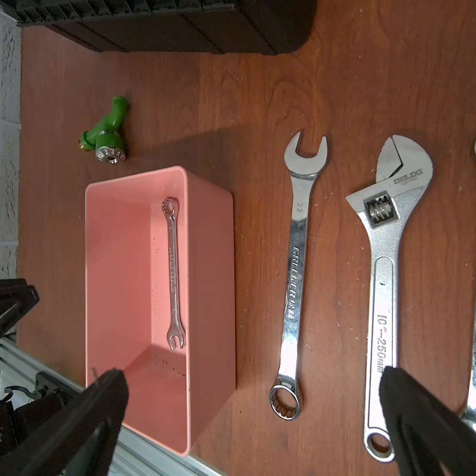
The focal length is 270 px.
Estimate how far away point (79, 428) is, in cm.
7.2
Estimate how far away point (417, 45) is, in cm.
21.1
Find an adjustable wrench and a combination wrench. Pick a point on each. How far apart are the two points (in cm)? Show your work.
Adjustable wrench: pixel (384, 255), depth ≈ 21.3 cm
Combination wrench: pixel (296, 268), depth ≈ 25.4 cm
Gap in the image plane ≈ 6.6 cm
Depth gap = 25.4 - 21.3 = 4.1 cm
Total distance = √(gap in the image plane² + depth gap²) = √(6.6² + 4.1²) = 7.8 cm
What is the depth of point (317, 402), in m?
0.25
